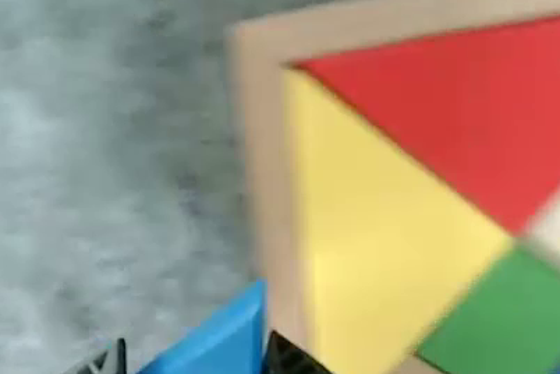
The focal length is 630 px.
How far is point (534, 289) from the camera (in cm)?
14.4
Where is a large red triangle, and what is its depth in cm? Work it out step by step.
Location: (502, 108)
Edge pixels: (472, 29), (502, 225)
Size in pixels = √((502 − 472)² + (225 − 29)²) = 198 px
Actual size ≈ 4.1 cm
Depth = focal length × actual size / size in pixels = 630 × 4.1 / 198 = 13.0 cm
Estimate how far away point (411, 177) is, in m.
0.131
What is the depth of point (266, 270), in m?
0.144
